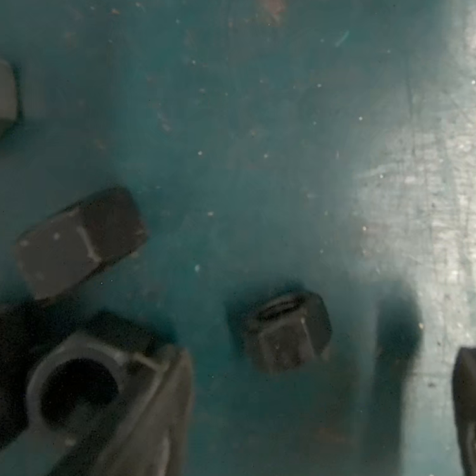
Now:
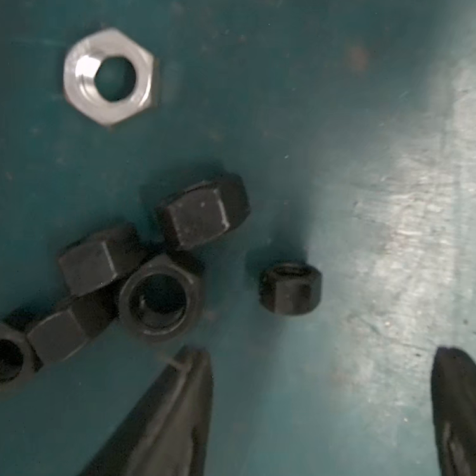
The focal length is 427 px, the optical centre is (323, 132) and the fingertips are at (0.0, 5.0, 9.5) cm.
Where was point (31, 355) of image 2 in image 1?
out of view
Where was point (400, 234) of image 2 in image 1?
[376, 225]
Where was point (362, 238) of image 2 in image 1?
[325, 241]
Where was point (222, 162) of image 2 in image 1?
[116, 177]
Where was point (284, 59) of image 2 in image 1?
[174, 26]
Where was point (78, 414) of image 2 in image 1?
out of view
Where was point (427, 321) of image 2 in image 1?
[436, 336]
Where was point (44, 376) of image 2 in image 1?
out of view
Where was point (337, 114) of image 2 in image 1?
[259, 83]
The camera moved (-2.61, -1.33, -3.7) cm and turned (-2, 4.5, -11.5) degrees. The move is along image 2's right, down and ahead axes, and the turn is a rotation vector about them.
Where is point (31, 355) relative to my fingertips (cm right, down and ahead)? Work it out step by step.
In image 1: out of view, so can't triangulate
Depth by eye ~ 12.0 cm
Right of the camera ~ -8.2 cm
Down from the camera ~ 5.9 cm
Offset = (right, down, depth) - fingertips = (-8.2, 5.9, 12.0) - (0.0, 5.0, 9.5) = (-8.2, 0.9, 2.5) cm
Between the fingers? no
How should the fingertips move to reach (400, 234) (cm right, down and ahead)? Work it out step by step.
In image 1: (376, 225)
Lens distortion: small
Without the rotation = (376, 225) rotated by (2, -4.5, 11.5) degrees = (324, 214)
Parallax in x = 324 - 400 = -76 px
Pixels from centre = 324 - 323 = 1 px
Depth = (focal length * move right - pixels from centre * move ahead) / parallax = (427 * (-2.61) - 1 * (-3.7)) / (-76) = (-1114.47 - (-3.7)) / (-76) = -1110.77 / (-76) = 14.6 cm
Right of the camera ~ 2.7 cm
Down from the camera ~ 3.3 cm
Offset = (right, down, depth) - fingertips = (2.7, 3.3, 14.6) - (0.0, 5.0, 9.5) = (2.7, -1.7, 5.1) cm
Between the fingers? no
